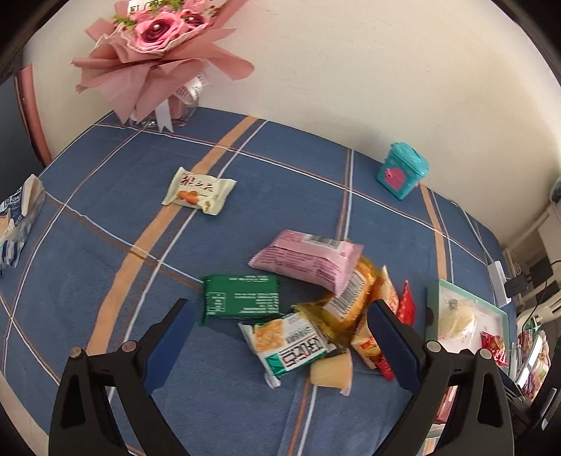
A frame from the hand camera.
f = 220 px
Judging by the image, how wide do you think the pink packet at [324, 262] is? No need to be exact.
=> 5 cm
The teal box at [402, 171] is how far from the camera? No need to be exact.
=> 33 cm
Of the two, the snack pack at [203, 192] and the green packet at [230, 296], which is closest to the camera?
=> The green packet
